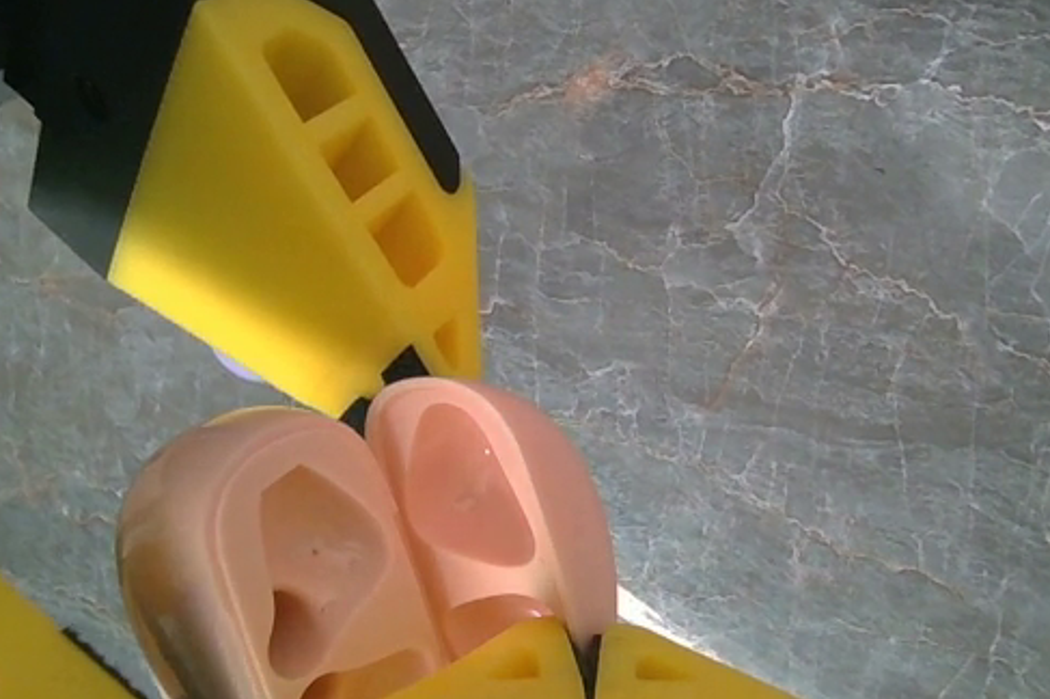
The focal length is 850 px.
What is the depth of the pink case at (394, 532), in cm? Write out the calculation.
Actual size ≈ 4.6 cm
Opposite edges: (143, 645), (577, 452)
Size in the image = √((577 - 143)² + (645 - 452)²) = 475 px
Distance = focal length × actual size / size in the image = 850 × 4.6 / 475 = 8.2 cm
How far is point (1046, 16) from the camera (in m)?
0.198
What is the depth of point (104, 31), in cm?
9.6
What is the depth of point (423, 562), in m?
0.094
